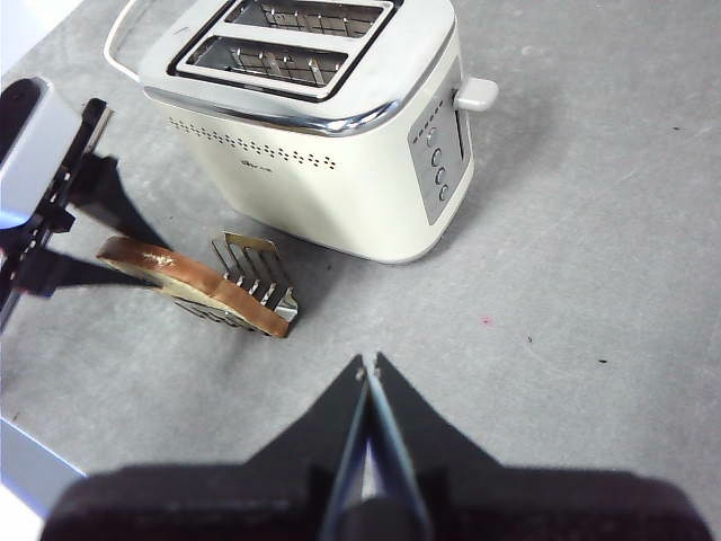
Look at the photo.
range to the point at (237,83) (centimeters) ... 36.8
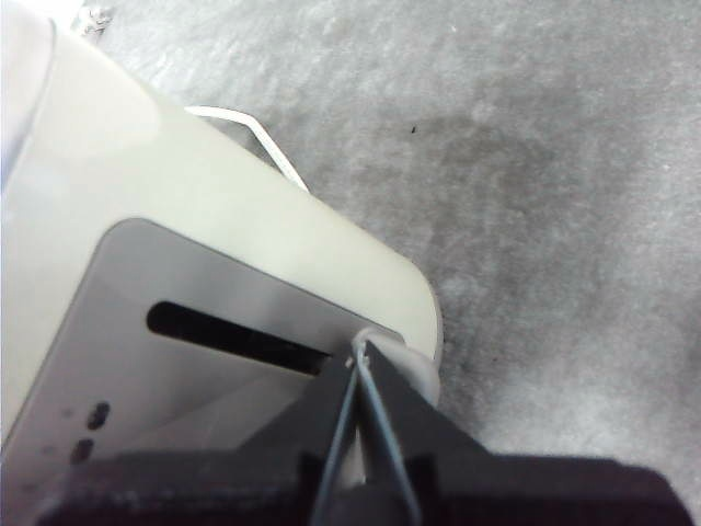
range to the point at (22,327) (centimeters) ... 8.4
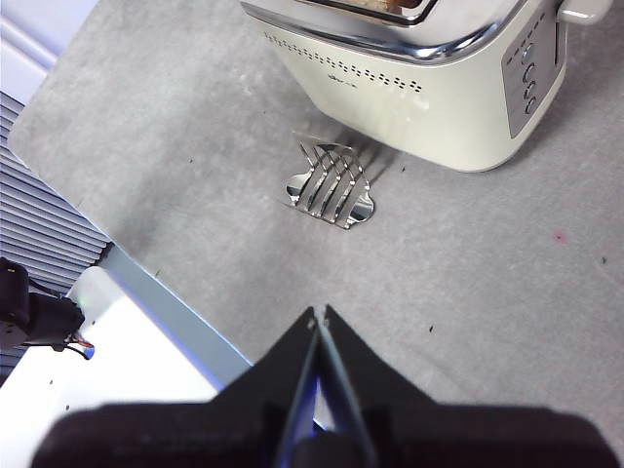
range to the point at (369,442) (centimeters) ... 6.9
